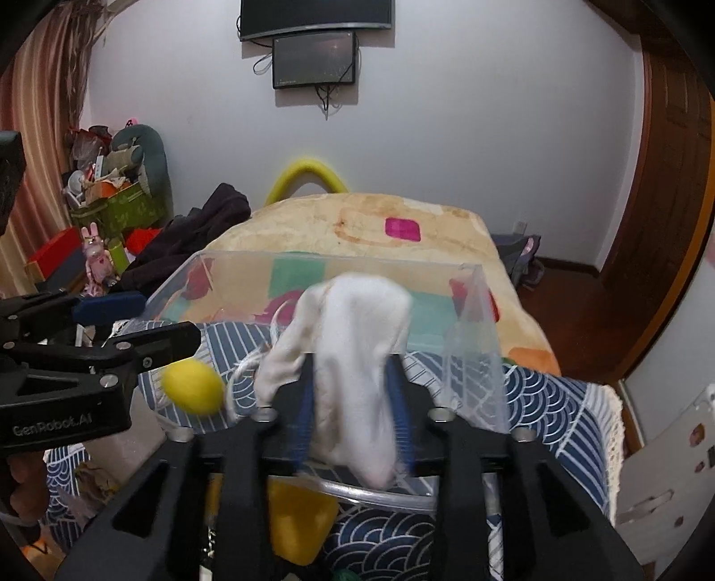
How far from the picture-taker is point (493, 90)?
94.8 cm

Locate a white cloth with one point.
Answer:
(358, 358)

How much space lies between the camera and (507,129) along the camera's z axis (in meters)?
1.071

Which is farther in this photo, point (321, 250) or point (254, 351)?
point (321, 250)

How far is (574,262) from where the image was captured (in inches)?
60.04

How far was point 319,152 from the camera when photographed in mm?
1270

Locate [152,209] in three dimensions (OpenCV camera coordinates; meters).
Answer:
(-1.184, -0.525, 1.281)

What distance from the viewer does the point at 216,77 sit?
3.196 ft

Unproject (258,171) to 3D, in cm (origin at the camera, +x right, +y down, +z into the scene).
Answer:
(-49.6, -68.5, 133.8)

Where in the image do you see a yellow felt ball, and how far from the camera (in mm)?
(193,388), 156 mm

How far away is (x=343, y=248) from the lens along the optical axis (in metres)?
0.544

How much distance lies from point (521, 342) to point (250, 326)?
0.407 m

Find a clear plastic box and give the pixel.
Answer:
(474, 340)

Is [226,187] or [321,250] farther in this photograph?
[226,187]

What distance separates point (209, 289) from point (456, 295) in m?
0.233

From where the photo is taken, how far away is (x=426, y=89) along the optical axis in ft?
3.317

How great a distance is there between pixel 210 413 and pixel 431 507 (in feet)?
0.519

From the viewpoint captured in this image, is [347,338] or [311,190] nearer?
[347,338]

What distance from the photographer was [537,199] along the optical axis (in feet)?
4.254

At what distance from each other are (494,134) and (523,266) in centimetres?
71.8
